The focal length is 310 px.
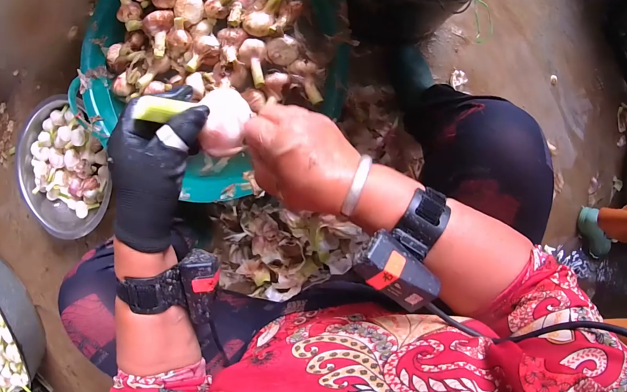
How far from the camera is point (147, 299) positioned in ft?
0.774

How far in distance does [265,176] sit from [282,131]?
4.5 centimetres

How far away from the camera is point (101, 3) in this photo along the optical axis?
44.9 centimetres

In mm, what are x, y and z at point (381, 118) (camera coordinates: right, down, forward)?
(142, -156, 628)

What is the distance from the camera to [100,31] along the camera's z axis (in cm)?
48.3

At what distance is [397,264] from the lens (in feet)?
0.703

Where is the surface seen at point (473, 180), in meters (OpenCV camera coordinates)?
(0.151, -0.009, 0.269)

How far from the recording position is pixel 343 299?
34.1cm

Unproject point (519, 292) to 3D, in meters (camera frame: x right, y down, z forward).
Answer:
(0.170, 0.086, 0.210)

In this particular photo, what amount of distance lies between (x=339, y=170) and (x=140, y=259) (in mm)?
183

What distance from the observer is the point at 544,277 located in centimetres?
20.5

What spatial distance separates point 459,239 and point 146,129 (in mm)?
270

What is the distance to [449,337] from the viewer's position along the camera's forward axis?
0.679ft

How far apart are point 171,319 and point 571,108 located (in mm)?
1023

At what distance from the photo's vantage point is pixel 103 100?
1.691 ft

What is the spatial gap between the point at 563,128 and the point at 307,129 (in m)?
0.828

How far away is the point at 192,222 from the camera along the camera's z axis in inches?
23.97

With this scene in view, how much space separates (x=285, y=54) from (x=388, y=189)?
39.0 cm
